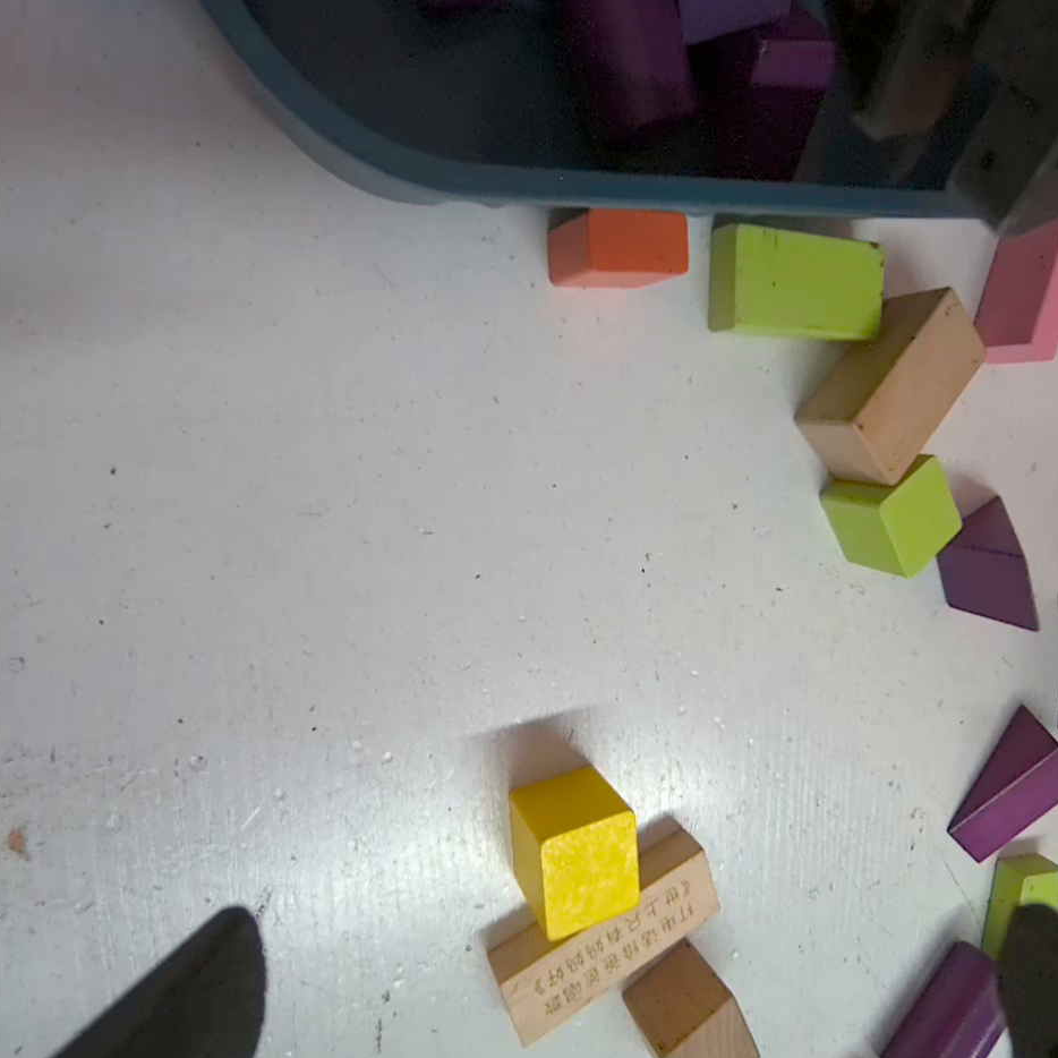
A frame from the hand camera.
Operator: If the wrist camera were rolled a full turn about its viewing axis before the shot, which side of the green block at (794, 282) would the yellow cube at (574, 849) appear on, right or left?
A: right B: left
Robot: B
Operator: Suppose a hand passes sideways just in front of the lens, blocking the green cube at (893, 513) earlier than the plain wooden bar. From which side, right or left, did it enter?
A: right B: left
Robot: A
Operator: From the camera's view, which side of the yellow cube at (574, 849) should I push, left or right, to slide it away from the green block at (794, 282)?
A: left B: right
Robot: B
Operator: Going to the orange cube at (614, 246) after the green cube at (893, 513), would the gripper head left or right?
A: right B: left
Robot: B
